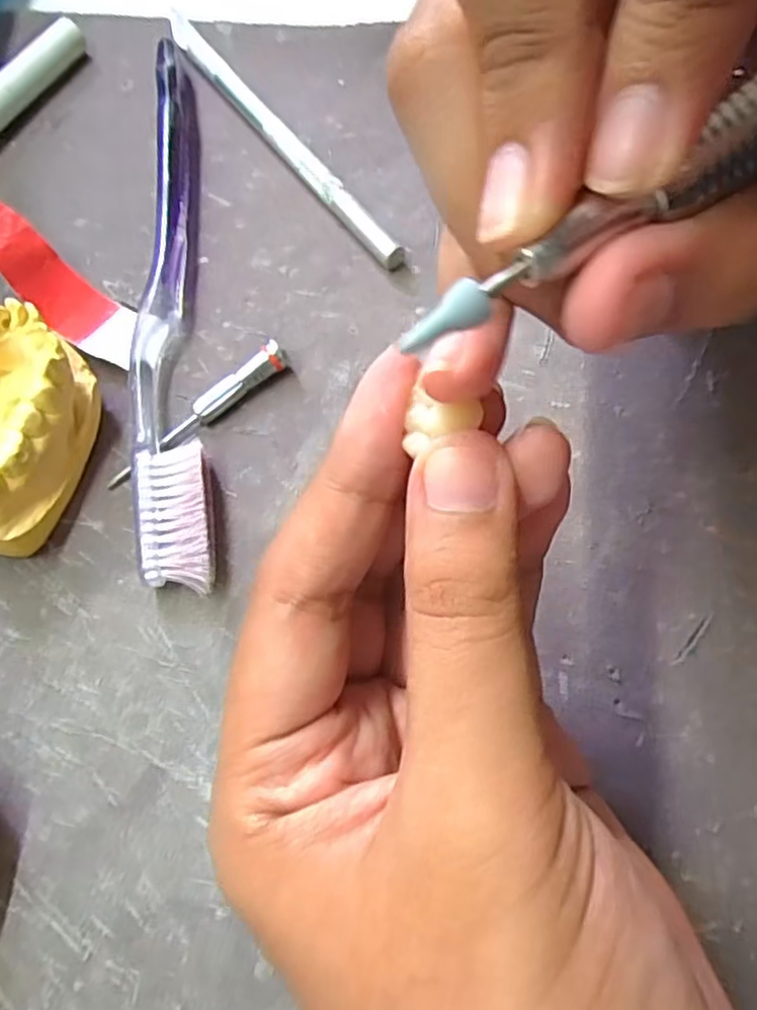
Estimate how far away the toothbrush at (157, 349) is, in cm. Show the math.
Opposite edges: (160, 41), (177, 584)
True size across the view ≈ 16.0 cm
Size in the image = √((177 - 160)² + (584 - 41)²) = 543 px
Focal length ≈ 690 px
Depth = focal length × true size / size in the image = 690 × 16.0 / 543 = 20.3 cm
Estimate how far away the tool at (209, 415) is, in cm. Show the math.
Opposite edges: (110, 490), (283, 350)
True size across the view ≈ 6.1 cm
Size in the image = √((283 - 110)² + (490 - 350)²) = 223 px
Depth = focal length × true size / size in the image = 690 × 6.1 / 223 = 18.9 cm
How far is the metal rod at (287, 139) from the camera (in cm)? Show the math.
Opposite edges: (169, 20), (401, 267)
True size across the view ≈ 11.1 cm
Size in the image = √((401 - 169)² + (267 - 20)²) = 339 px
Depth = focal length × true size / size in the image = 690 × 11.1 / 339 = 22.6 cm
